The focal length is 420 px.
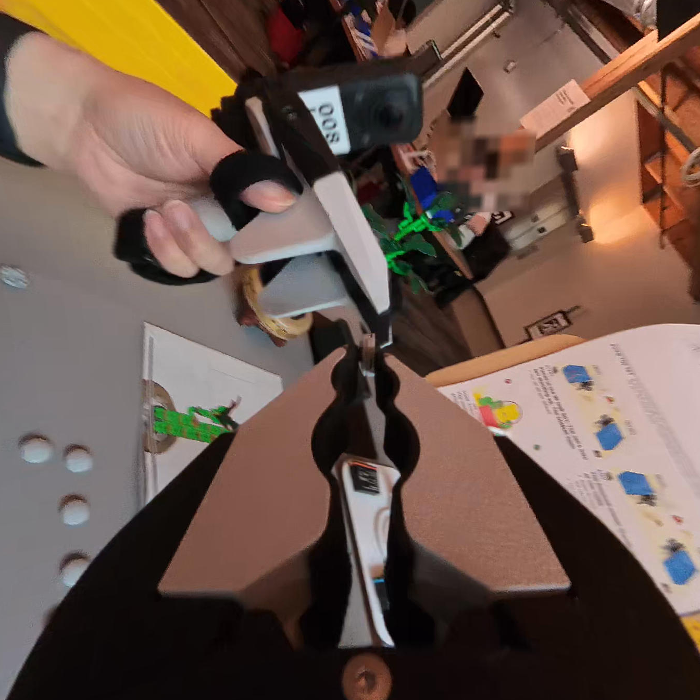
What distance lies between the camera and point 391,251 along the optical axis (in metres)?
0.463

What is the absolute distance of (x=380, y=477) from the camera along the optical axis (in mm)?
610

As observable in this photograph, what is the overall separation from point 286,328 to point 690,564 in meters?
0.477

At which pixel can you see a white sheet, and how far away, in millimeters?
(198, 371), 438 millimeters

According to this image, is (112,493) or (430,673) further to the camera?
(112,493)

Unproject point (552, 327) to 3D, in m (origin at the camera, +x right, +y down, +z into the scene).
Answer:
(1.549, -0.160, 3.135)

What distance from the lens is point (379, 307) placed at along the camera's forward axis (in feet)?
0.567

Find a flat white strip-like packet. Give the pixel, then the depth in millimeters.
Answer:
(369, 538), 512 millimeters

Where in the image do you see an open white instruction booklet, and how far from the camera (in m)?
(685, 458), 0.398 m

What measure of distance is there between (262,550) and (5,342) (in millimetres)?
331

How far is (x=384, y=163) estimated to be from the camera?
9.069 ft

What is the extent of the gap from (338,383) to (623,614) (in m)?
0.079

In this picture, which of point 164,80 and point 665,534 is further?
point 164,80

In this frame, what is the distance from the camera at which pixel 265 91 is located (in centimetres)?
22.1

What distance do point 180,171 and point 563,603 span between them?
0.787 feet

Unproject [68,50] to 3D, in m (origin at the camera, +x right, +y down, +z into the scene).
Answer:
(-0.143, -0.151, 0.241)

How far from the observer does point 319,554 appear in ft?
0.222

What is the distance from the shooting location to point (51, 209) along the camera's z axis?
398 millimetres

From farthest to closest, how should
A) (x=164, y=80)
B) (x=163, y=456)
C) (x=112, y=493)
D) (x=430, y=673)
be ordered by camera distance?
(x=164, y=80) > (x=163, y=456) > (x=112, y=493) > (x=430, y=673)

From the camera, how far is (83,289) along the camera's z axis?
38.1 centimetres
